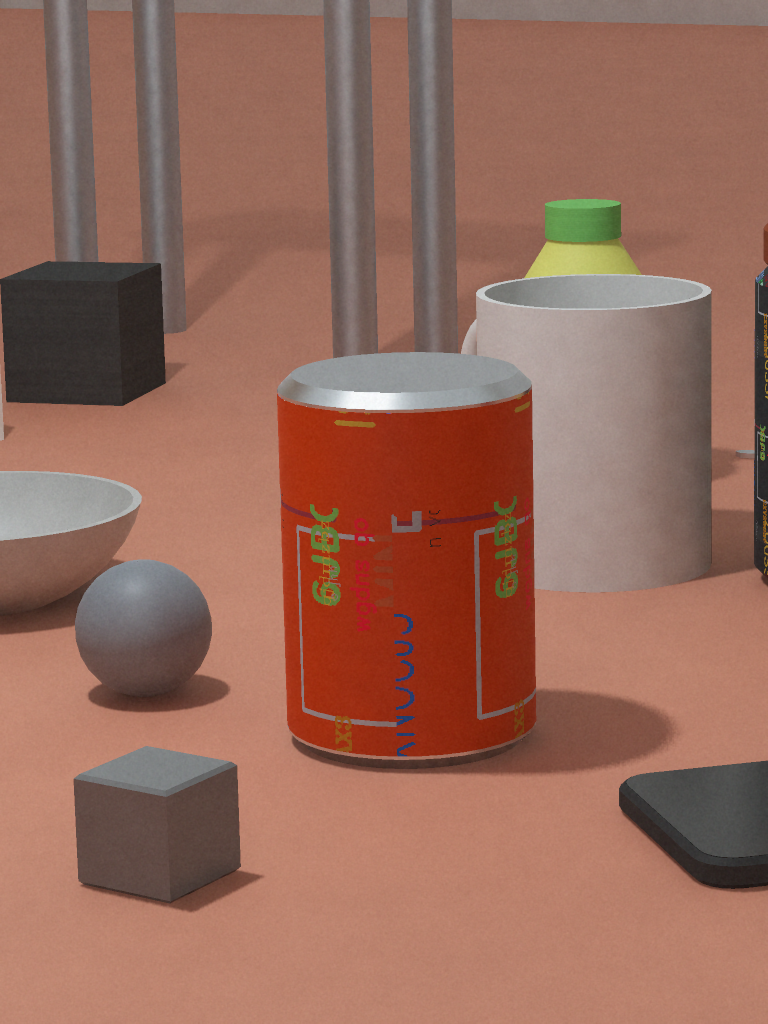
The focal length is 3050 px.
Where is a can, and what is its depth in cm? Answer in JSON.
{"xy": [408, 558], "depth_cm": 85.8}
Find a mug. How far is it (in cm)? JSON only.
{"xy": [611, 422], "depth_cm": 105.6}
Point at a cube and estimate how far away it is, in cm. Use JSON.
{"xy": [83, 333], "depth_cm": 142.9}
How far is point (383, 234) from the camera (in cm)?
199.9
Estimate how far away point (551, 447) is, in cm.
106.1
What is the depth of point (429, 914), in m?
0.760
